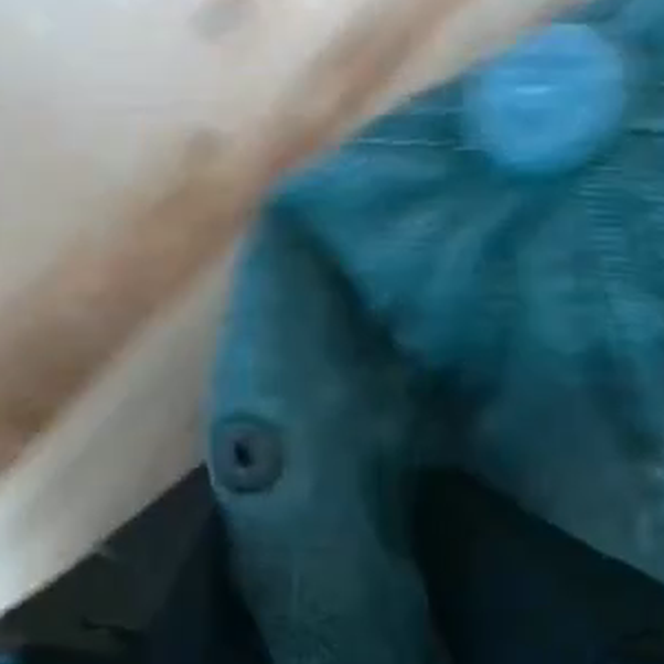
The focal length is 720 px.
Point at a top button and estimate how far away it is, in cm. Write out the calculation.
Location: (545, 93)
Endpoints: (482, 148), (624, 56)
Size in pixels = √((624 − 482)² + (148 − 56)²) = 169 px
Physical size ≈ 2.1 cm
Distance = focal length × physical size / size in pixels = 720 × 2.1 / 169 = 8.9 cm
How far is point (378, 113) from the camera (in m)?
0.098
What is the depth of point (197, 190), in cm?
9.2
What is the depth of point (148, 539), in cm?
7.7
